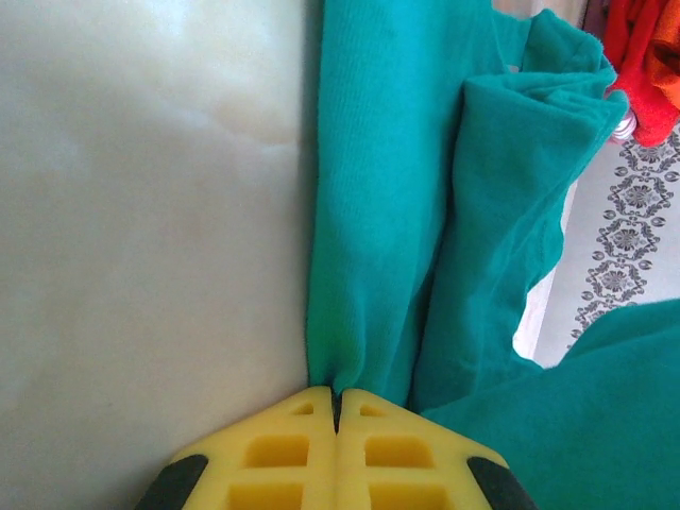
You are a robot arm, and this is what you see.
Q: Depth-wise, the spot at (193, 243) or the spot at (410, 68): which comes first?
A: The spot at (193, 243).
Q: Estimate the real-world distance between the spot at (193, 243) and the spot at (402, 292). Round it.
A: 5 centimeters.
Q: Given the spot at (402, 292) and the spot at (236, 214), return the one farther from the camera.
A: The spot at (402, 292).
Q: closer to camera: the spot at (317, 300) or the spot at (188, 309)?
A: The spot at (188, 309).
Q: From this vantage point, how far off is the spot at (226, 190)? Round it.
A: 6 centimeters.
